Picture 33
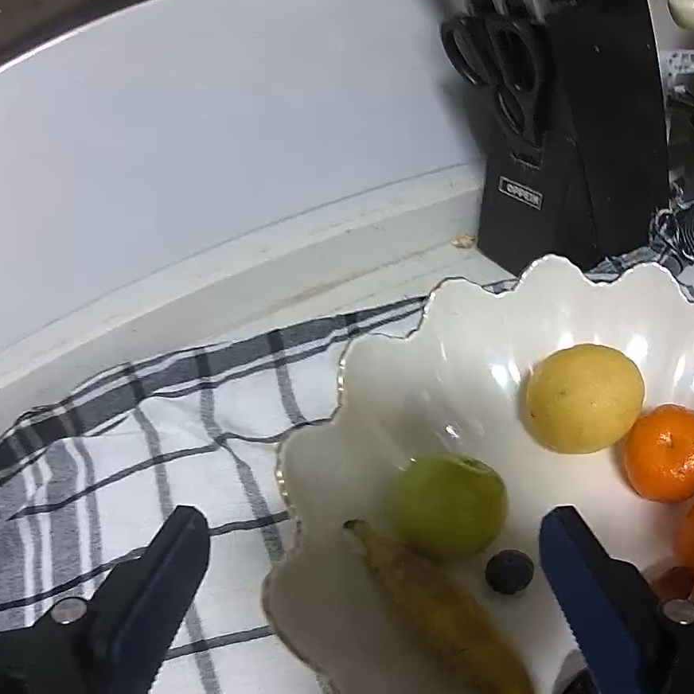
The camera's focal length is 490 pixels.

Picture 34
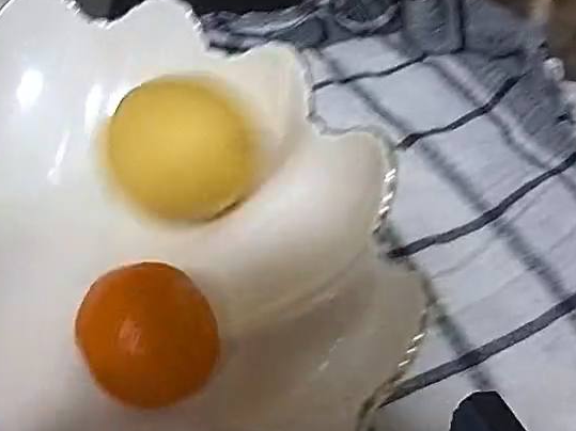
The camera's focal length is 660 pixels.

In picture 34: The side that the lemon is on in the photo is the left.
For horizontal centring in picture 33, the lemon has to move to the left.
